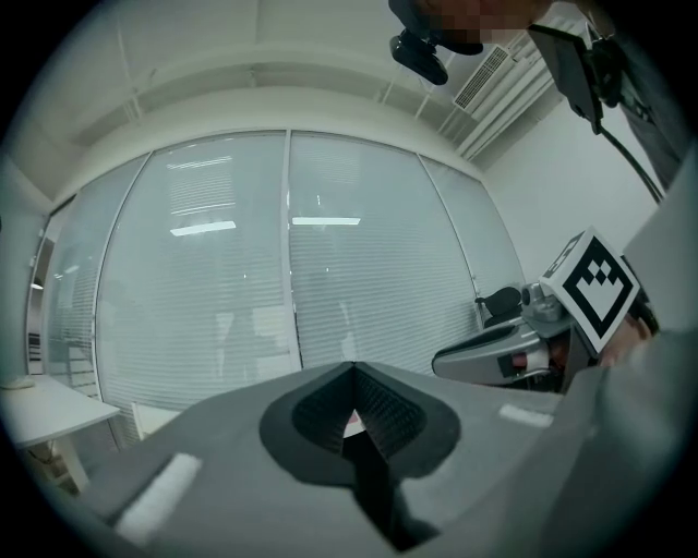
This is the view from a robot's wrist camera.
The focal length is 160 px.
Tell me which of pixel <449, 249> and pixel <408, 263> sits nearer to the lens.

Pixel <408, 263>.

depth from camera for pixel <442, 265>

Roughly 86.3cm.

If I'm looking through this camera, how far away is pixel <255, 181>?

It's 69.1cm away.

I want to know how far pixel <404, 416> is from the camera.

It's about 6.2cm away.

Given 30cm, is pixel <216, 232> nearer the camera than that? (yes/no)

no

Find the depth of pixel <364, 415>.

Pixel <364, 415> sits about 9.2cm away.

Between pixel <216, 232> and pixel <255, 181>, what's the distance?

Estimated: 33.4cm.

